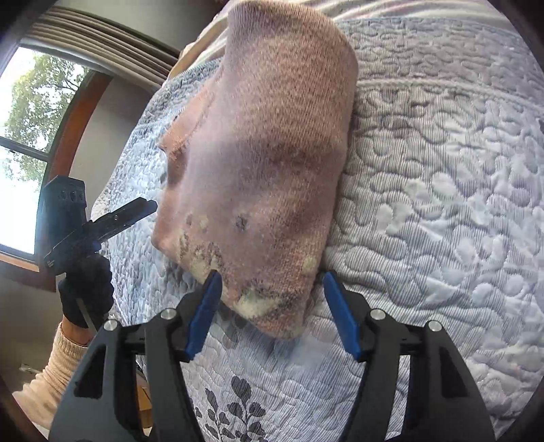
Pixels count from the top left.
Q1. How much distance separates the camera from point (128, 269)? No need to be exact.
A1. It's 34 centimetres away.

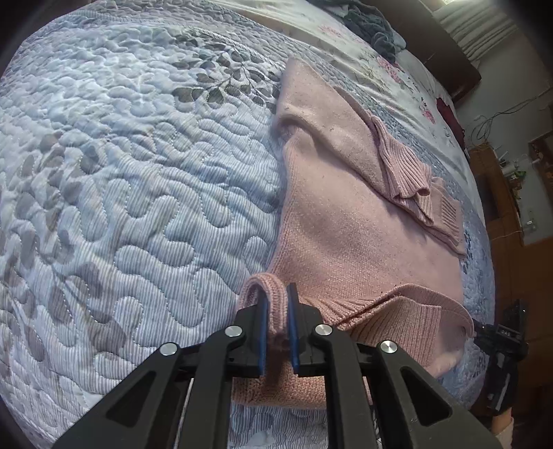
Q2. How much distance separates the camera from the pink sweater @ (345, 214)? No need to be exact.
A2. It's 19 centimetres away.

